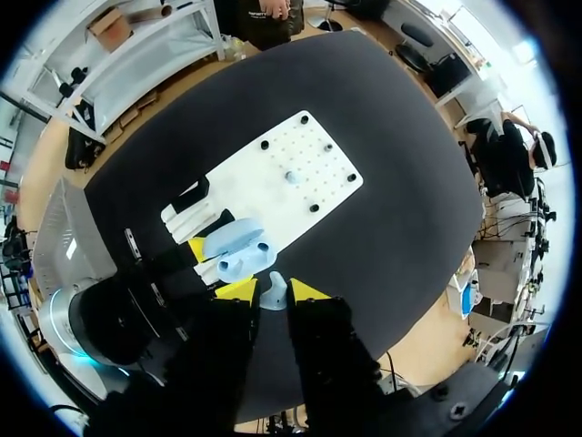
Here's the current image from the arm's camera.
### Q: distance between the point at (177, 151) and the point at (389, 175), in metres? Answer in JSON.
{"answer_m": 0.373}

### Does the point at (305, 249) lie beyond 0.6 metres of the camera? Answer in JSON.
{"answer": false}

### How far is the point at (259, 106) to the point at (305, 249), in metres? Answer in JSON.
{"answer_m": 0.249}

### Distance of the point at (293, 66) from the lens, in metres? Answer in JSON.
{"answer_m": 0.310}

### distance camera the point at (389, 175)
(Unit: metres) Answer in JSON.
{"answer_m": 0.304}

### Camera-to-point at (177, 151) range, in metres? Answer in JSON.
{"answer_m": 0.280}

